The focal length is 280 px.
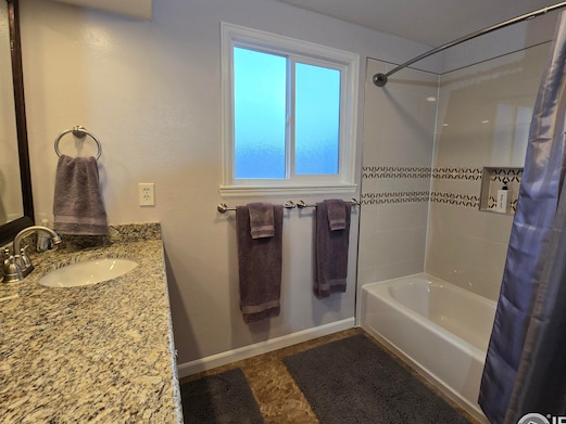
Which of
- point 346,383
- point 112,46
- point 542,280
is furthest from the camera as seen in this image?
point 346,383

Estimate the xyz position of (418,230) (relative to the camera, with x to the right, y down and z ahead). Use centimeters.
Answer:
(121, 16, 237)

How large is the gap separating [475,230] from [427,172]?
0.60 m

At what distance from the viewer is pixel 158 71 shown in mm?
1457

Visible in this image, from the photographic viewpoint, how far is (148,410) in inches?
21.0

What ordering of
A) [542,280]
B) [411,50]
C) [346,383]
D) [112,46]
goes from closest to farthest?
[542,280] < [112,46] < [346,383] < [411,50]

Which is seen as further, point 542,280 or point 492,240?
point 492,240

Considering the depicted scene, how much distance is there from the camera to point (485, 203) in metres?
1.97

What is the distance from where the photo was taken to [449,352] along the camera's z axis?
60.8 inches

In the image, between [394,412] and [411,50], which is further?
[411,50]

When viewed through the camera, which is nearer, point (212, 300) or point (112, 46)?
point (112, 46)

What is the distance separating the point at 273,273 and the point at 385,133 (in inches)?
52.8

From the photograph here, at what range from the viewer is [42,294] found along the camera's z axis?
1.00 meters

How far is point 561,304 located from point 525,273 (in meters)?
0.14

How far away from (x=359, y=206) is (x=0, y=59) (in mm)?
2051

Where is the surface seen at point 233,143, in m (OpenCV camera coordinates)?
(-0.29, -0.42, 1.67)

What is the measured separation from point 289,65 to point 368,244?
4.76ft

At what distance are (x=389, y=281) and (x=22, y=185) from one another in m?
2.40

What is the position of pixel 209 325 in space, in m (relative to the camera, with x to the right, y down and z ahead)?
(-0.46, 0.71, 1.84)

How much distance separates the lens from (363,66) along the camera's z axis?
1.89 m

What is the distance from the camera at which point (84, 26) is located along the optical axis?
133 cm

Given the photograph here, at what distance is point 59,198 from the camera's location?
1365 millimetres

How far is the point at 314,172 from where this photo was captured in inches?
78.4
